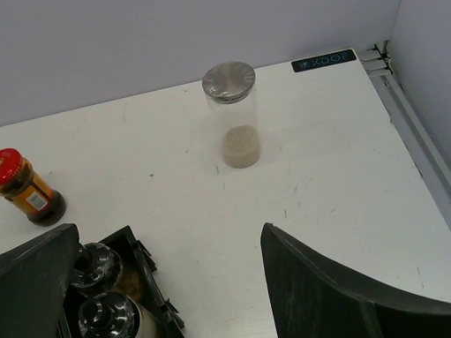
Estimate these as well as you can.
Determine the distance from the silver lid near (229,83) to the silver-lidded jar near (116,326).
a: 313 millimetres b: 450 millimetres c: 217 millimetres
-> a
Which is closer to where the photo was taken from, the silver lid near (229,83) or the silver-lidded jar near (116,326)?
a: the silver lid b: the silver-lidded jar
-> b
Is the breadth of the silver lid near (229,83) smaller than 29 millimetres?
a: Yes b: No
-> b
